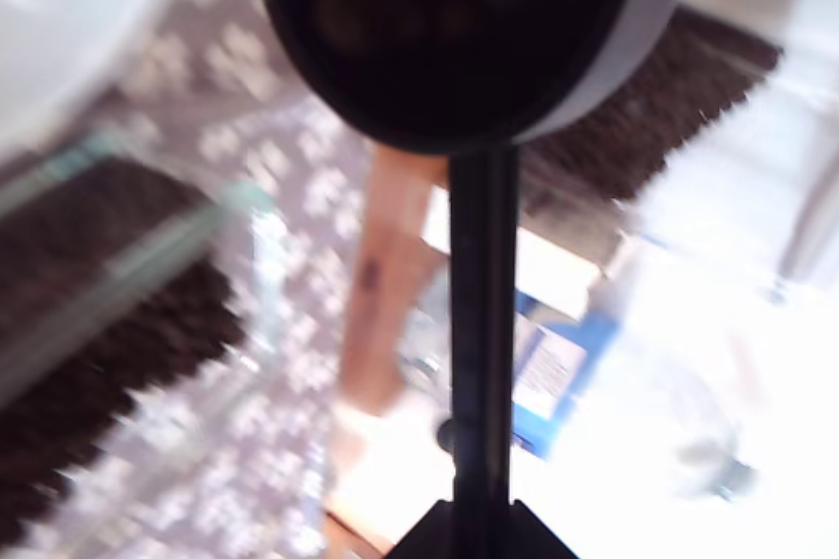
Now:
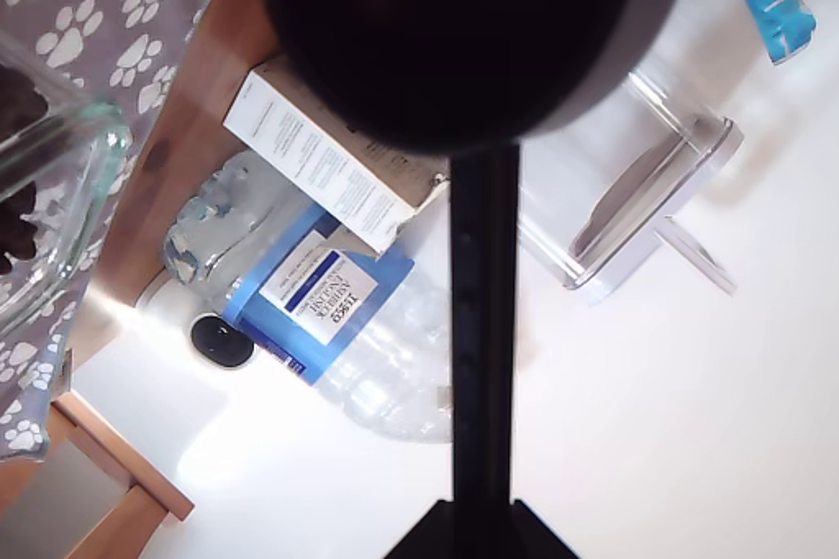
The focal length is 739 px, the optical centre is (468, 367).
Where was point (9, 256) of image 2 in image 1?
[226, 346]
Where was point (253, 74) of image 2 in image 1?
[435, 189]
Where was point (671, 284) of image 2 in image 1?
out of view
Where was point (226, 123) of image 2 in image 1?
[424, 238]
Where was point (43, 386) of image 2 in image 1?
[317, 496]
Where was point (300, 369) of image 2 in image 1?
[530, 447]
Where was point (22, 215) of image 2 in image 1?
[225, 306]
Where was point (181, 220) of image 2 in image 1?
[406, 332]
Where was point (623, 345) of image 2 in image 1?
out of view
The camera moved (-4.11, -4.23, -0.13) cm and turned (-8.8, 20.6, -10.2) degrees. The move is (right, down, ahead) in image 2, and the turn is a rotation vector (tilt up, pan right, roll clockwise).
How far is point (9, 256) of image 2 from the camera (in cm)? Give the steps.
Match in image 1: (226, 346)
Lens distortion: small
Without the rotation = (226, 346) rotated by (8.8, -20.6, 10.2) degrees = (-113, 132)
Shift in y = 132 - 256 = -124 px
Pixels from centre = 132 - 367 = -235 px
Depth = (focal length * move down - pixels from centre * move ahead) / shift = (739 * (-4.23) - (-235) * (-0.13)) / (-124) = (-3125.97 - 30.55) / (-124) = -3156.52 / (-124) = 25.5 cm
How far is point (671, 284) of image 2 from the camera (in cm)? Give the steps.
Match in image 1: out of view, so can't triangulate
Estimated depth: about 66.0 cm
